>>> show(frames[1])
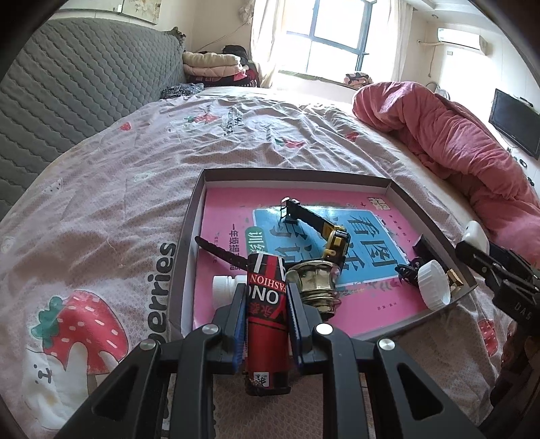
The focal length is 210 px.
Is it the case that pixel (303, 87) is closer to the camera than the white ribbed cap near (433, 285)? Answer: no
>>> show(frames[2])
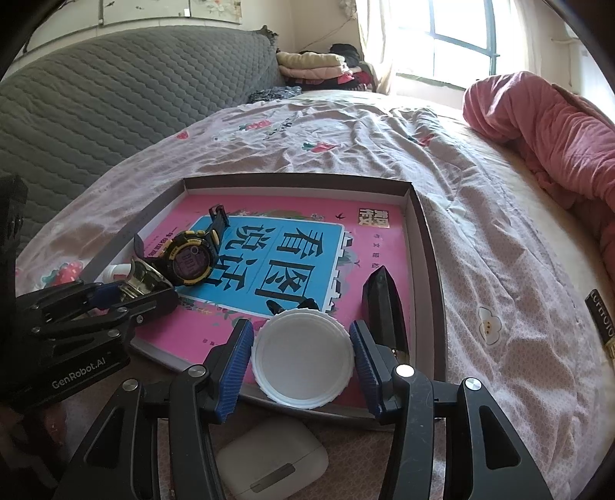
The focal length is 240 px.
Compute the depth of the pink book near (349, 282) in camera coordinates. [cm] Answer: Around 17.2 cm.
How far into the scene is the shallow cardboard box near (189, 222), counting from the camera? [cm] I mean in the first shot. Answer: 18.1 cm, roughly.
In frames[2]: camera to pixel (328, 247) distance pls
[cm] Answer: Estimated at 20.3 cm.
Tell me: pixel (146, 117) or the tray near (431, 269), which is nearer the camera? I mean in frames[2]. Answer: The tray near (431, 269) is nearer.
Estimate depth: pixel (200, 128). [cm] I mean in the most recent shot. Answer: Roughly 60.4 cm from the viewpoint.
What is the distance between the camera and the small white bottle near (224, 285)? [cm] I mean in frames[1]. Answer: Maybe 13.5 cm.
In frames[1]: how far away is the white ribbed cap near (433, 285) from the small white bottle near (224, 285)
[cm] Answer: About 18.2 cm apart.
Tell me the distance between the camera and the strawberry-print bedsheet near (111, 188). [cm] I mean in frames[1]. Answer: 23.5 cm or so.
